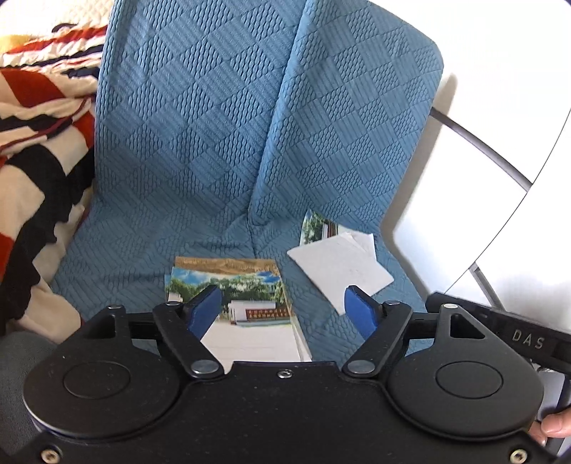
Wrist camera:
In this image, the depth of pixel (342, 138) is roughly 20.8 inches.
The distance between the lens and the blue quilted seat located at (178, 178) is 20.5 inches.
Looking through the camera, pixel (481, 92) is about 18.2 inches away.
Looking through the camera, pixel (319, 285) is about 19.7 inches away.
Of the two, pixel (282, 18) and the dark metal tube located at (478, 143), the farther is the dark metal tube located at (478, 143).
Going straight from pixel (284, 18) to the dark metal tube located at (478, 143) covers 20.4 inches.
